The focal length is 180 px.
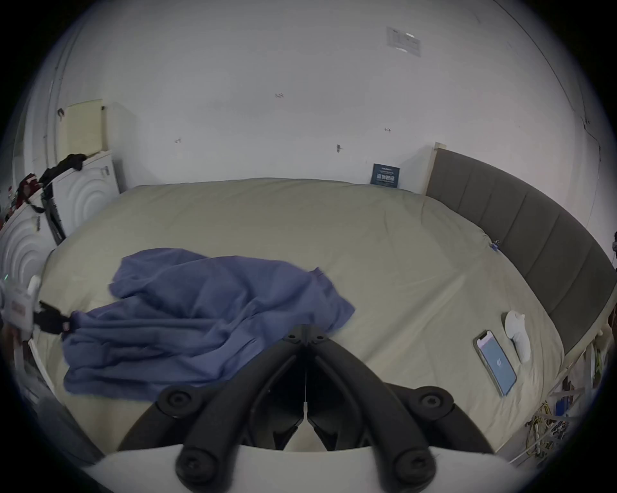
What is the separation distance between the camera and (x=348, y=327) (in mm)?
259

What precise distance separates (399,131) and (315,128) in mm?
485

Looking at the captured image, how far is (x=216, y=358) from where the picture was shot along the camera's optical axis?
178mm

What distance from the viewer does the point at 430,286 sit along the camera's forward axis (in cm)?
32.6

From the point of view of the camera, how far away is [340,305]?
0.893 ft

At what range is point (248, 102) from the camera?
733 millimetres

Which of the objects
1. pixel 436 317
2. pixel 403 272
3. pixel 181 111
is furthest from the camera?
pixel 181 111

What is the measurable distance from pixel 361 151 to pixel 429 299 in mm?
881

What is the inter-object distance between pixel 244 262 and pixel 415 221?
0.562 meters

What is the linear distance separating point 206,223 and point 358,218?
463 millimetres

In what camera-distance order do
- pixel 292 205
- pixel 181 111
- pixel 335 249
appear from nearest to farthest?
pixel 335 249
pixel 292 205
pixel 181 111

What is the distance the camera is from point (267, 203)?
60.9 centimetres

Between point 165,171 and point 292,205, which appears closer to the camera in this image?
point 292,205

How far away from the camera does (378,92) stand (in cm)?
70.3

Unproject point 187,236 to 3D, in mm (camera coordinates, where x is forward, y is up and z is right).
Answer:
(418, 28, -324)

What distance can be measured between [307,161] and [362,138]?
0.337m

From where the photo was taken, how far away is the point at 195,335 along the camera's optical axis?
0.642 feet

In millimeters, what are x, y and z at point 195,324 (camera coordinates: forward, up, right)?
(208, -108, -157)

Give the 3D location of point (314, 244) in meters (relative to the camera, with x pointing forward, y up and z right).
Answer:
(0.427, 0.006, 0.013)

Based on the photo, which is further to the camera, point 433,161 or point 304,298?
point 433,161

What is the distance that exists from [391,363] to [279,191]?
2.272ft

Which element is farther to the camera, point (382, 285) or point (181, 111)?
point (181, 111)

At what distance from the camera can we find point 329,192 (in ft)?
2.482
